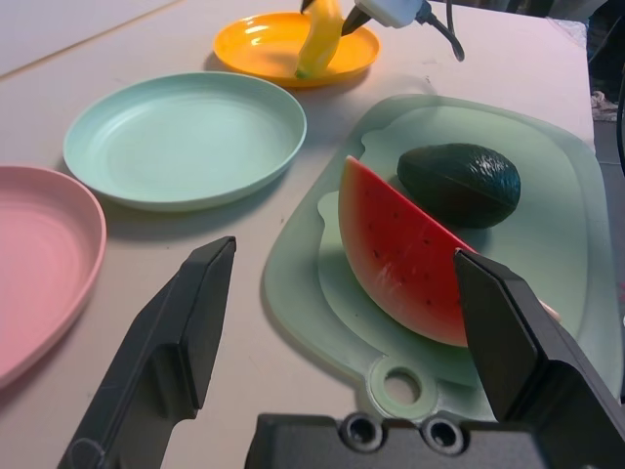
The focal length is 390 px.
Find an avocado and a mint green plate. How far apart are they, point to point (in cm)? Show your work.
Avocado: pixel (465, 185), depth ≈ 24.2 cm
Mint green plate: pixel (189, 141), depth ≈ 33.5 cm
Difference in the image plane ≈ 20.9 cm
Depth difference = 33.5 - 24.2 = 9.3 cm
Total distance = sqrt(difference in the image plane^2 + depth difference^2) = sqrt(20.9^2 + 9.3^2) = 22.9 cm
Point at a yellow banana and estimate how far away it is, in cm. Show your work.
Position in the image: (319, 48)
Opposite edges: (307, 37), (337, 42)
Span in pixels = sqrt((337 - 307)^2 + (42 - 37)^2) = 30 px
Physical span ≈ 3.1 cm
Depth = focal length * physical span / span in pixels = 390 * 3.1 / 30 = 40.3 cm
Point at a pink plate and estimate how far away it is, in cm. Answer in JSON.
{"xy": [53, 225], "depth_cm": 25.6}
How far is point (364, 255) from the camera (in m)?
0.213
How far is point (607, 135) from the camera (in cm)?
182.2
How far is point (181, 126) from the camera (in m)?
0.349
